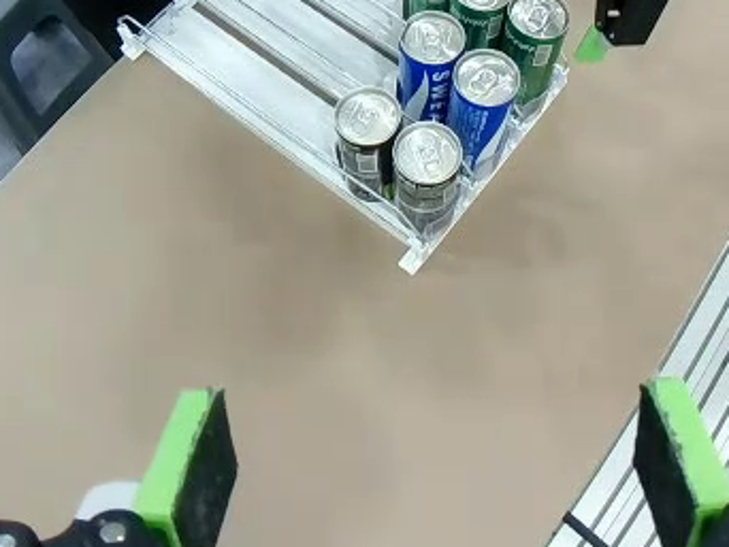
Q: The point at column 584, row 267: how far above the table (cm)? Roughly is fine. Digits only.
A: 0
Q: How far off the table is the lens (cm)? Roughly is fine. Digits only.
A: 64
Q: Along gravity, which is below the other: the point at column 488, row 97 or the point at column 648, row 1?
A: point at column 488, row 97
